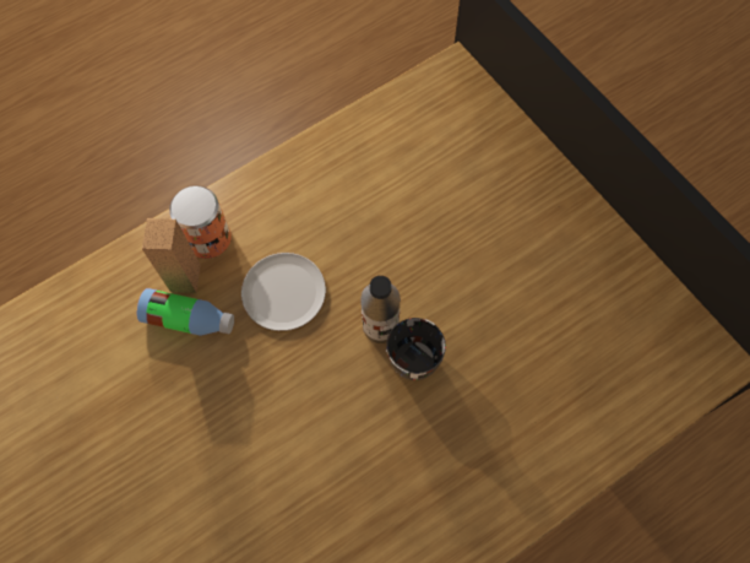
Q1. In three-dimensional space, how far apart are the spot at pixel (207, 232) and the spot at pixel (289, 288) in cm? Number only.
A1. 15.4

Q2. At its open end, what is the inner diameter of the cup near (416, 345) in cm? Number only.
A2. 8.1

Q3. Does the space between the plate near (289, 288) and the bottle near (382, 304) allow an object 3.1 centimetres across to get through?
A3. yes

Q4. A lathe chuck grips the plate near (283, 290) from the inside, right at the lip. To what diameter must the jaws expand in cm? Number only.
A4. 12.8

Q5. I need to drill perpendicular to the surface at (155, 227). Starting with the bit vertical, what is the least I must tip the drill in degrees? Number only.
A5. 0

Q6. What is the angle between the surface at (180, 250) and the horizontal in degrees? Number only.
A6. 90

